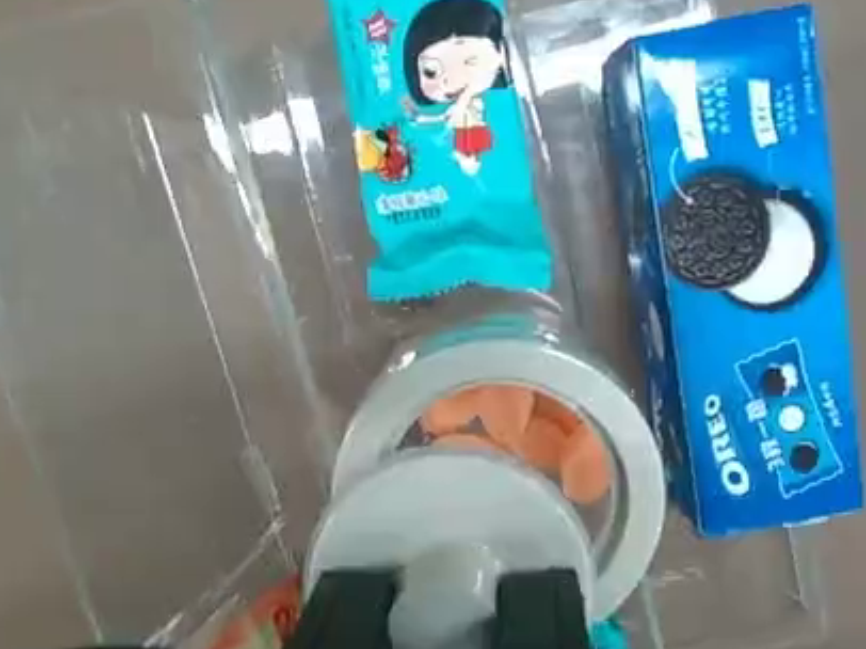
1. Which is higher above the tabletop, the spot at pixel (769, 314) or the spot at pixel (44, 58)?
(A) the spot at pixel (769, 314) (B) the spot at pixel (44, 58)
A
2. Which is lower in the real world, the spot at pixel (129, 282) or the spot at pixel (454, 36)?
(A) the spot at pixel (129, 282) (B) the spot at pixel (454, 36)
A
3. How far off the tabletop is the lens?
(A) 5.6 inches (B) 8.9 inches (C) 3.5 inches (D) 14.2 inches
D
